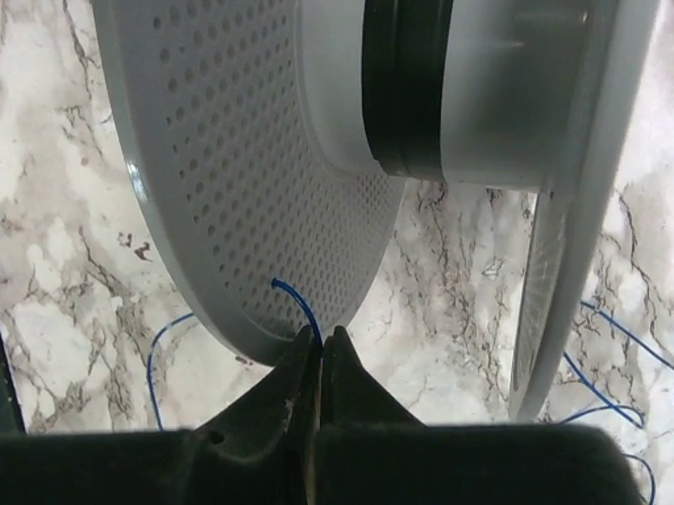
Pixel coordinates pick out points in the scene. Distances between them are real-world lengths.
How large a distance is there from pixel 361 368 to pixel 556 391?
20.8 centimetres

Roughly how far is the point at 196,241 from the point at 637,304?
0.809ft

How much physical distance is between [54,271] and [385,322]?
183 mm

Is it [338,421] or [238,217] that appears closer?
[338,421]

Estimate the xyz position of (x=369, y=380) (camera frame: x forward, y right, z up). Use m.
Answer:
(0.098, 0.006, -0.025)

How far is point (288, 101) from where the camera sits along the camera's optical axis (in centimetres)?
11.8

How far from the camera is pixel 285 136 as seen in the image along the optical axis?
12.0 cm

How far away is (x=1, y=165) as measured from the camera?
0.901ft

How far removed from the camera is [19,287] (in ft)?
0.94

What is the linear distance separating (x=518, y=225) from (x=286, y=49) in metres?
0.18

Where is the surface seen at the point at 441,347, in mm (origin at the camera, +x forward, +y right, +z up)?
(274, 56, -51)

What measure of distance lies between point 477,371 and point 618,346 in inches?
2.93

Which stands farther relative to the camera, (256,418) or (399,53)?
(399,53)

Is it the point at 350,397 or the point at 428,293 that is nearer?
the point at 350,397

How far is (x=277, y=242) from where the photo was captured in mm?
124

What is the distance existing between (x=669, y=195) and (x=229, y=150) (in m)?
0.24

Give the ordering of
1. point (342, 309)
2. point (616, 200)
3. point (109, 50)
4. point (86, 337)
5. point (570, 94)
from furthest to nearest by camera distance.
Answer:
point (86, 337) > point (616, 200) > point (342, 309) > point (570, 94) > point (109, 50)

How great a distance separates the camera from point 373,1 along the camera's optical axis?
0.11 m

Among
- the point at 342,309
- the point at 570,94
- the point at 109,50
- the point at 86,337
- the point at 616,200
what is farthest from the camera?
the point at 86,337

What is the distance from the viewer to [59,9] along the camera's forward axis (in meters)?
0.26

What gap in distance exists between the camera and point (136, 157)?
0.08 m

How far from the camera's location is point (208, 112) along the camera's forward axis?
0.09 metres

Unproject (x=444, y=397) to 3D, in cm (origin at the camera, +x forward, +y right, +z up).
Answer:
(27.9, 5.9, -8.0)
